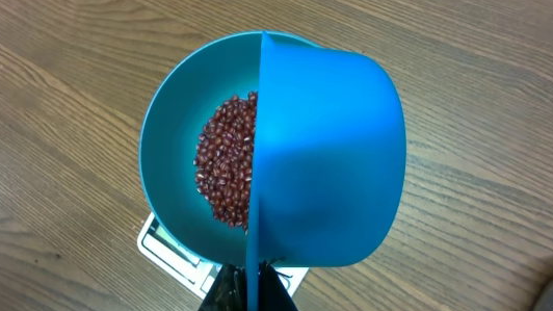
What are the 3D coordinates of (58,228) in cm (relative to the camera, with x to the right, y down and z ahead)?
(-23.7, 7.9, 34.9)

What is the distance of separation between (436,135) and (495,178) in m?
0.06

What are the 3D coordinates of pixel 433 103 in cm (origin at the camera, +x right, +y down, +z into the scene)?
(14.5, -4.8, 32.1)

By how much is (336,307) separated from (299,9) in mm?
293

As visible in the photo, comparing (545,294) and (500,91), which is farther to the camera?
(500,91)

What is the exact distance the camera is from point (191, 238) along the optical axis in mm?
240

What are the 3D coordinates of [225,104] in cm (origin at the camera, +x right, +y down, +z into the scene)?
(-4.6, -4.5, 29.7)

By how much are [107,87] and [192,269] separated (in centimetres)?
22.3

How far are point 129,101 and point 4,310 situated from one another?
264mm

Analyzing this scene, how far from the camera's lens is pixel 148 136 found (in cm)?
24.8

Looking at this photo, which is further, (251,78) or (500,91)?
(500,91)

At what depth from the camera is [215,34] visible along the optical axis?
1.185 feet

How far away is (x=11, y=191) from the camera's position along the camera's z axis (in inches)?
14.33

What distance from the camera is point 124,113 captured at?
1.182 feet

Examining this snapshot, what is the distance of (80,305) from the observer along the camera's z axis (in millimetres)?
333

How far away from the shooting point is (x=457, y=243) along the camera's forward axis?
0.984 ft

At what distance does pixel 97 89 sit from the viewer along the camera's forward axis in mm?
370

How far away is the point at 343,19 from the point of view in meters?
0.34

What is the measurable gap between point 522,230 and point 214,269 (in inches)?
10.55

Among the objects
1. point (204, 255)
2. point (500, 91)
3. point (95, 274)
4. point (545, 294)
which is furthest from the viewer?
point (95, 274)

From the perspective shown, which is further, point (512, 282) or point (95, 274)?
point (95, 274)

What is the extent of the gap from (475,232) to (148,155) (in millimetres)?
281

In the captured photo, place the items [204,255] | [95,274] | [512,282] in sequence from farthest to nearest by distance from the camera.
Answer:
[95,274] > [512,282] > [204,255]
